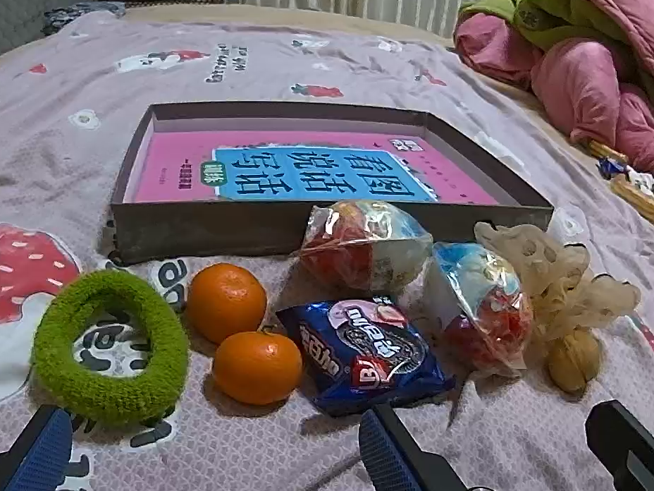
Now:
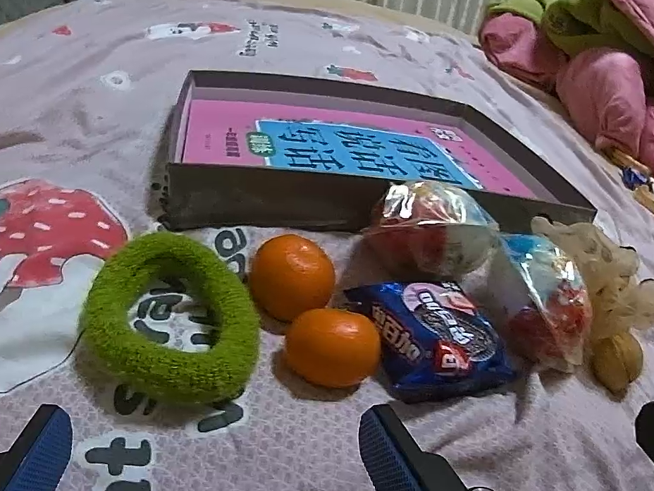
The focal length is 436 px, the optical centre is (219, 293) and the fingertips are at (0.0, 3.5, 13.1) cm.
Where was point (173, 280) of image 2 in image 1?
[118, 312]
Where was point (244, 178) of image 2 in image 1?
[187, 211]
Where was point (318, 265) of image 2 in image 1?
[247, 291]
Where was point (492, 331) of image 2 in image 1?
[421, 343]
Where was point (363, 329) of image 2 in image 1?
[281, 349]
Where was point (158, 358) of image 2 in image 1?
[88, 383]
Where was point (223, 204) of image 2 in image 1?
[173, 236]
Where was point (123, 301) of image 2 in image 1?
[67, 334]
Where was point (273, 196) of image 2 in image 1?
[217, 226]
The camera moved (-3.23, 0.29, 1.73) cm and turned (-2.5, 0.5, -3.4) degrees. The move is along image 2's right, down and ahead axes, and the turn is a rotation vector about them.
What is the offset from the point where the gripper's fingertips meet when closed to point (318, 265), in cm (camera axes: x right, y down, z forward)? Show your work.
Match in image 1: (247, 291)
Lens distortion: small
Corrected for the turn = (247, 291) rotated by (2.5, -0.5, 3.4) degrees = (244, 274)
Parallax in x = 244 - 318 = -74 px
Pixels from centre = 244 - 219 = 25 px
Depth = (focal length * move right - pixels from centre * move ahead) / parallax = (436 * (-3.23) - 25 * 1.73) / (-74) = (-1408.28 - 43.25) / (-74) = -1451.53 / (-74) = 19.6 cm
Right of the camera = (x - centre x) * depth / focal length = (318 - 219) * 19.6 / 436 = 4.5 cm
Down from the camera = (y - centre y) * depth / focal length = (265 - 293) * 19.6 / 436 = -1.3 cm
Offset = (right, down, depth) - fingertips = (4.5, -1.3, 19.6) - (0.0, 3.5, 13.1) = (4.5, -4.8, 6.5) cm
Between the fingers? no
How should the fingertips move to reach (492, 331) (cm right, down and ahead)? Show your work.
Match in image 1: (421, 343)
Lens distortion: too large to triangulate
Estimated depth: about 16.5 cm
Right of the camera: about 12.1 cm
Down from the camera: about 1.7 cm
Offset = (right, down, depth) - fingertips = (12.1, 1.7, 16.5) - (0.0, 3.5, 13.1) = (12.1, -1.8, 3.4) cm
Between the fingers? no
